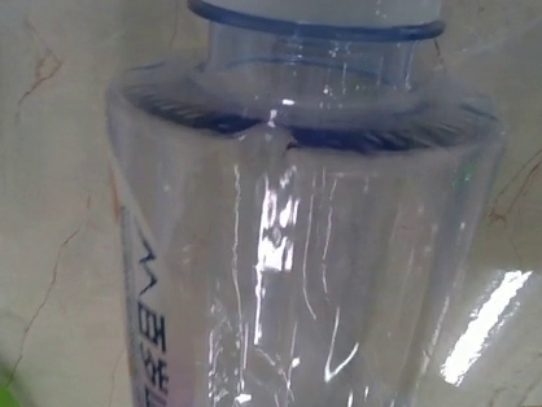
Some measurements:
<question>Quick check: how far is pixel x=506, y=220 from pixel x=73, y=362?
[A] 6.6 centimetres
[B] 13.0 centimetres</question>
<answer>[B] 13.0 centimetres</answer>
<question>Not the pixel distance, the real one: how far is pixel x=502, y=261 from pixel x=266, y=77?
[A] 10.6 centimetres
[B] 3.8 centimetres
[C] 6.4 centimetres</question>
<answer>[C] 6.4 centimetres</answer>
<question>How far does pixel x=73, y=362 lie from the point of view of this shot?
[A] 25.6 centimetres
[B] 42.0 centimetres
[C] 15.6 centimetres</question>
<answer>[C] 15.6 centimetres</answer>
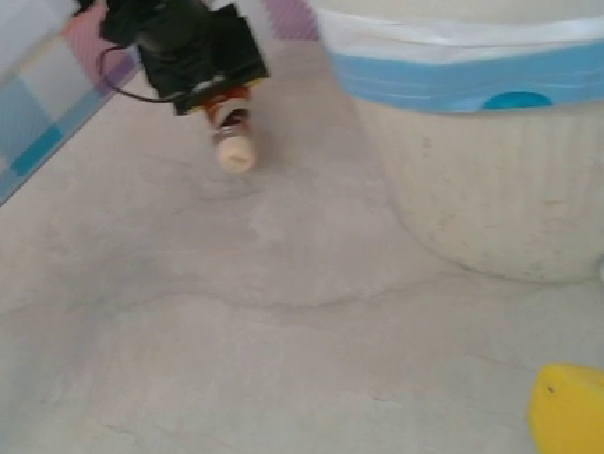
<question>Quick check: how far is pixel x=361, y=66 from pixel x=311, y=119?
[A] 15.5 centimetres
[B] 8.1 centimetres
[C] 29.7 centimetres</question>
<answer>[C] 29.7 centimetres</answer>
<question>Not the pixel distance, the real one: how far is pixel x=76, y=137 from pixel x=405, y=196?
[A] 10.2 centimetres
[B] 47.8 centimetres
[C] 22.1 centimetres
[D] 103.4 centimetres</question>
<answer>[B] 47.8 centimetres</answer>
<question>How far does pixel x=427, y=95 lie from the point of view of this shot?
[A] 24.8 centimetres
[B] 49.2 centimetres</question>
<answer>[A] 24.8 centimetres</answer>
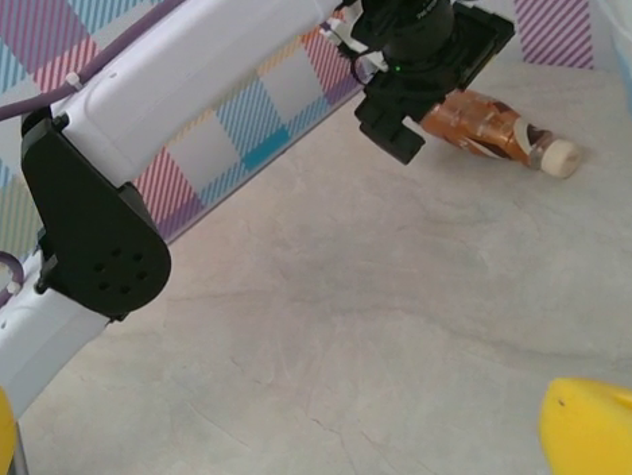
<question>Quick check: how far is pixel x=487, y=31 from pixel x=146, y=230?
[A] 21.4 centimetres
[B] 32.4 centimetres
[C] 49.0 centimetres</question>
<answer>[B] 32.4 centimetres</answer>
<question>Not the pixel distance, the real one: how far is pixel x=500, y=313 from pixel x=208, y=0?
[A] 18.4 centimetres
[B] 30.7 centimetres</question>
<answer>[B] 30.7 centimetres</answer>
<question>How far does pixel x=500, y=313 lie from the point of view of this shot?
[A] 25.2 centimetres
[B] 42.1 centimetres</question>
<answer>[B] 42.1 centimetres</answer>
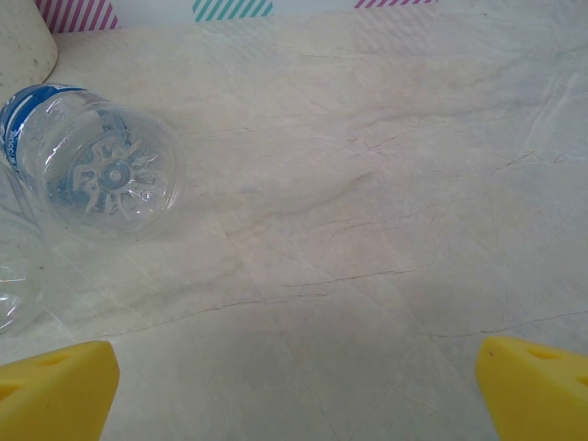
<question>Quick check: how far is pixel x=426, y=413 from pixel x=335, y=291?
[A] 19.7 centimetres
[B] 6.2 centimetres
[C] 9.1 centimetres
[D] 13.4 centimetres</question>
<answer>[B] 6.2 centimetres</answer>
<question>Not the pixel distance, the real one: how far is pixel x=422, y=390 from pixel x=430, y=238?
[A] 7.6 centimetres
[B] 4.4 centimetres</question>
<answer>[A] 7.6 centimetres</answer>
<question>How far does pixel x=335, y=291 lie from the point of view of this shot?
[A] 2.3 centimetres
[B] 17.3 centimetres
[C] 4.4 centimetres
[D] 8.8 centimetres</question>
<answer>[B] 17.3 centimetres</answer>
